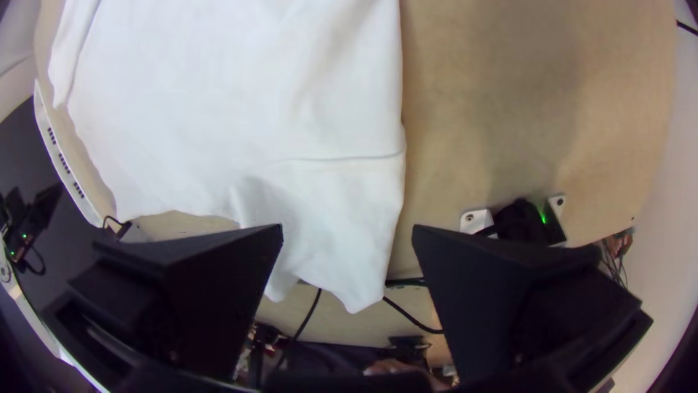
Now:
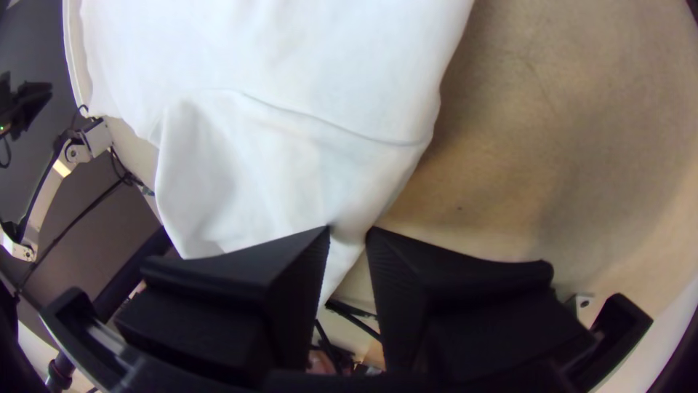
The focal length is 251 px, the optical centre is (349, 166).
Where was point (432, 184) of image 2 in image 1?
[417, 166]
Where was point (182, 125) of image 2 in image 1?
[248, 192]
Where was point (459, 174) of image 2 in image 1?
[428, 155]
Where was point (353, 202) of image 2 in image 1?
[380, 192]
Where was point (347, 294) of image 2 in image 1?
[396, 268]
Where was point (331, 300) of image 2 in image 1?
[386, 280]
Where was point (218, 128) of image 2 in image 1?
[277, 184]
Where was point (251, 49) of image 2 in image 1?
[292, 130]
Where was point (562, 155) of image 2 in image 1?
[476, 123]
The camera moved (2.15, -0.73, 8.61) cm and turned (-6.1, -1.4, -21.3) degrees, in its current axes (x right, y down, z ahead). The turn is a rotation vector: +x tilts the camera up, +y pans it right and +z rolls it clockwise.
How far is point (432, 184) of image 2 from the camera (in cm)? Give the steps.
In image 1: (417, 166)
Lens distortion: small
Corrected for the turn = (417, 166) rotated by (6.1, 1.4, 21.3) degrees = (424, 166)
Parallax in y = 166 - 184 = -18 px
Pixels from centre = 166 - 166 = 0 px
Depth = (focal length * move down - pixels from centre * move ahead) / parallax = (251 * (-0.73) - 0 * 8.61) / (-18) = (-183.23 - 0) / (-18) = -183.23 / (-18) = 10.2 cm
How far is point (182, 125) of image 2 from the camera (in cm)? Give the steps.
In image 1: (248, 192)
Lens distortion: too large to triangulate
Estimated depth: about 13.5 cm
